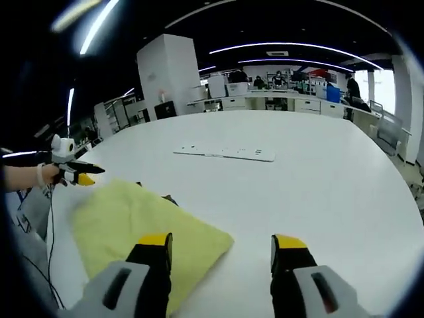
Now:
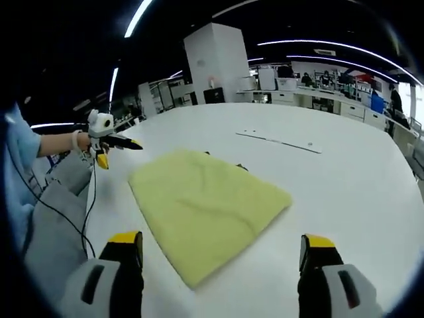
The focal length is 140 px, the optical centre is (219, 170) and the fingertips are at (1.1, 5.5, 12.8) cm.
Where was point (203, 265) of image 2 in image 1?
out of view
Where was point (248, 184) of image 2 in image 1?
[175, 223]
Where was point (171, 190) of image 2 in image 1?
[102, 235]
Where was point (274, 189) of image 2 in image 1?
[207, 229]
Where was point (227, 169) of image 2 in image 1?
[153, 204]
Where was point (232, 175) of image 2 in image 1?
[157, 212]
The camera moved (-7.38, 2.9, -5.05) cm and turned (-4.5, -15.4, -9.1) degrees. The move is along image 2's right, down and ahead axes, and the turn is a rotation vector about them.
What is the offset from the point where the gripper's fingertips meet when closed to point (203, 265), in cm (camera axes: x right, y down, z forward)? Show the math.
In image 1: out of view, so can't triangulate
Depth ≈ 14.3 cm
Right of the camera ≈ -2.0 cm
Down from the camera ≈ 11.9 cm
Offset = (right, down, depth) − fingertips = (-2.0, 11.9, 14.3) − (1.1, 5.5, 12.8) = (-3.1, 6.4, 1.5) cm
Is that point where the fingertips would close? no
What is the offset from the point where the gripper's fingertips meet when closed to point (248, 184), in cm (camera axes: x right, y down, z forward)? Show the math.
In image 1: (175, 223)
Lens distortion: too large to triangulate
Depth ≈ 24.7 cm
Right of the camera ≈ 5.2 cm
Down from the camera ≈ 2.6 cm
Offset = (right, down, depth) − fingertips = (5.2, 2.6, 24.7) − (1.1, 5.5, 12.8) = (4.1, -2.9, 11.9) cm
Is that point where the fingertips would close? no
